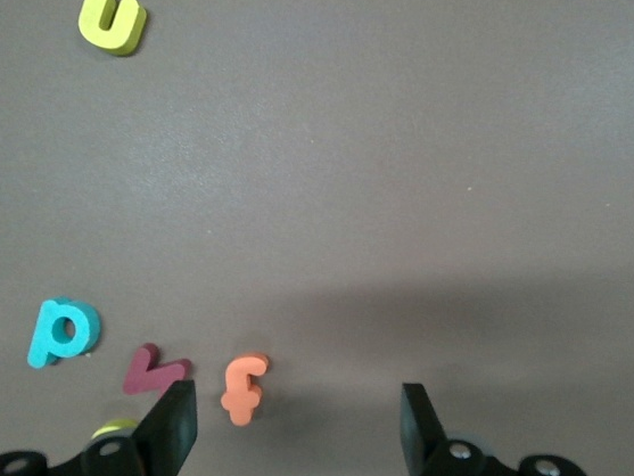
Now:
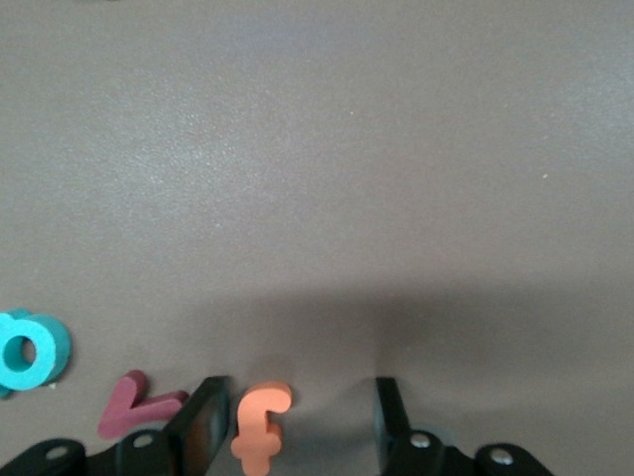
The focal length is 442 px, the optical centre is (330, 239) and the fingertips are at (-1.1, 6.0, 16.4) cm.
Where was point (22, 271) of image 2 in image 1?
[63, 268]
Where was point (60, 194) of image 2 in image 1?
[89, 209]
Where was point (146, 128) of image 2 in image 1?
[152, 156]
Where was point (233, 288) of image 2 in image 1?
[222, 281]
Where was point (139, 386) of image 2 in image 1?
[152, 355]
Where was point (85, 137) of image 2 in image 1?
[107, 164]
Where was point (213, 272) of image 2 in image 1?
[206, 268]
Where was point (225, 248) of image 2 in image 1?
[215, 249]
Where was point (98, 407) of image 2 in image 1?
[122, 370]
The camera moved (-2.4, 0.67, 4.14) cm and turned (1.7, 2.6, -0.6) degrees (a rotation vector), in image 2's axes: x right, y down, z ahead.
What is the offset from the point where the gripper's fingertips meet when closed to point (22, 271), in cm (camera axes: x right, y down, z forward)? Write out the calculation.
Same point in image 1: (63, 268)
Lens distortion: small
With the camera's turn undone = (63, 268) rotated by (-1.7, -2.6, 0.6) degrees = (34, 279)
Disparity in x = 34 - 22 = 12 px
Pixels from centre = 34 - 330 = -296 px
Depth = (focal length * move right - pixels from centre * move ahead) / disparity = (442 * (-2.4) - (-296) * 4.14) / 12 = (-1060.8 - (-1225.44)) / 12 = 164.64 / 12 = 13.7 cm
Right of the camera = (x - centre x) * depth / focal length = (22 - 330) * 13.7 / 442 = -9.5 cm
Down from the camera = (y - centre y) * depth / focal length = (271 - 239) * 13.7 / 442 = 1.0 cm
From the fingertips = (right, down, depth) - fingertips = (-9.5, 1.0, 13.7) - (-1.1, 6.0, 16.4) = (-8.4, -5.0, -2.7) cm
Between the fingers? no
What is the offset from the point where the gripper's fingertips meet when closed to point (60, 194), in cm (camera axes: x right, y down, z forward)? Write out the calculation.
Same point in image 1: (89, 209)
Lens distortion: small
With the camera's turn undone = (89, 209) rotated by (-1.7, -2.6, 0.6) degrees = (63, 219)
Disparity in y = 219 - 194 = 25 px
Pixels from centre = 219 - 239 = -20 px
Depth = (focal length * move down - pixels from centre * move ahead) / disparity = (442 * 0.67 - (-20) * 4.14) / 25 = (296.14 - (-82.8)) / 25 = 378.94 / 25 = 15.2 cm
Right of the camera = (x - centre x) * depth / focal length = (60 - 330) * 15.2 / 442 = -9.3 cm
Down from the camera = (y - centre y) * depth / focal length = (194 - 239) * 15.2 / 442 = -1.5 cm
From the fingertips = (right, down, depth) - fingertips = (-9.3, -1.5, 15.2) - (-1.1, 6.0, 16.4) = (-8.2, -7.5, -1.2) cm
Between the fingers? no
